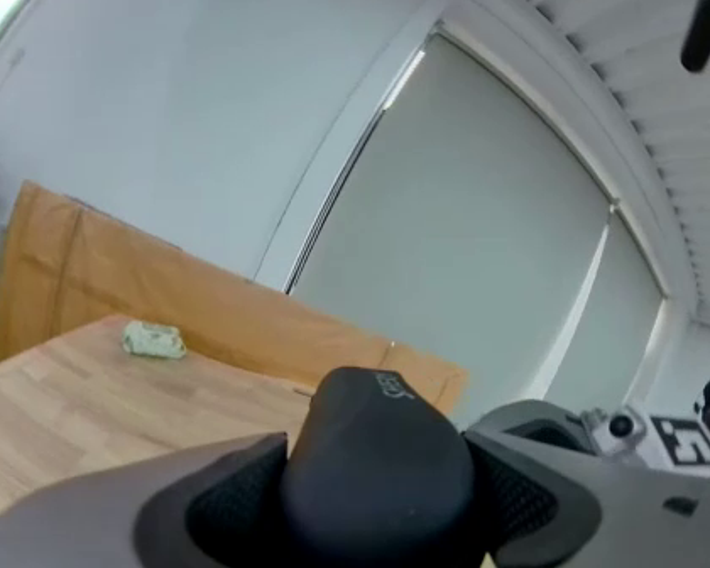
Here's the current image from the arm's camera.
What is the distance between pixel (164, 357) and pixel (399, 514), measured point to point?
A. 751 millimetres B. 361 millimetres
A
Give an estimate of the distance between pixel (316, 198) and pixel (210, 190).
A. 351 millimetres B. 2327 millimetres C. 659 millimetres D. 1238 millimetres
A
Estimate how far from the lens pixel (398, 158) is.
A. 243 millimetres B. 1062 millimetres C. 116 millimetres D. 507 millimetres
B
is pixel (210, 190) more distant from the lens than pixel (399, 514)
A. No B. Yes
B
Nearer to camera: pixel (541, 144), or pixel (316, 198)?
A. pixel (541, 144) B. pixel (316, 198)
B
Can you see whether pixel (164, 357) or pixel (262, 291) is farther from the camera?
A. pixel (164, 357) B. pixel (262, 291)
B
